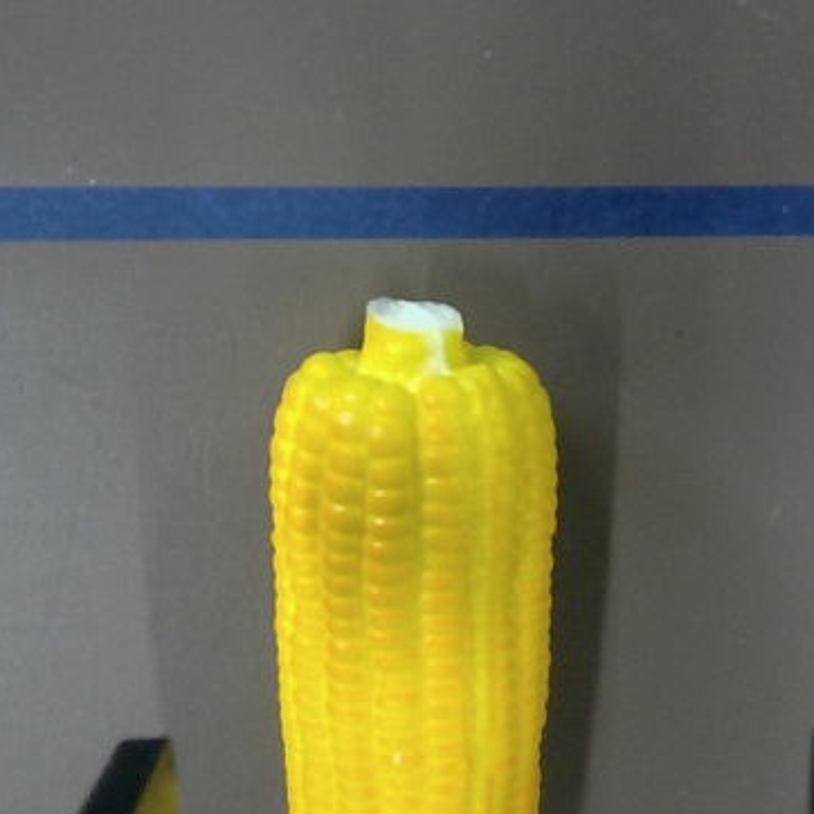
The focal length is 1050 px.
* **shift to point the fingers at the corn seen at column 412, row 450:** Left 11 mm, then up 45 mm.
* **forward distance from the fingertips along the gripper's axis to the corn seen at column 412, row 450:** 13 mm.
